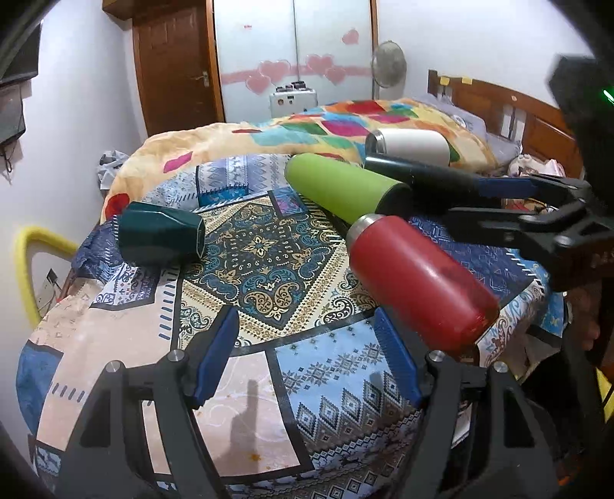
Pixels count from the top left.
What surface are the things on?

They are on a bed or table covered with a patterned patchwork cloth.

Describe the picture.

A black gripper reaches over a patterned patchwork cloth with green, red and white cylindrical objects on it, in a bedroom with a wooden door and a wardrobe decorated with hearts.

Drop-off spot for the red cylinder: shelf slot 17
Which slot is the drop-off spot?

Shelf slot 17

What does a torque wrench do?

It tightens a bolt or nut to a chosen amount of torque.

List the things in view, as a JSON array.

["dark green faceted cup", "light green cylinder", "red cylinder", "white cylinder", "patterned cloth", "colourful bedding", "wooden headboard", "fan", "wooden door", "wardrobe with heart decorations", "yellow tube", "black gripper"]

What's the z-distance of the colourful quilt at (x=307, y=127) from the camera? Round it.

approximately 71 cm

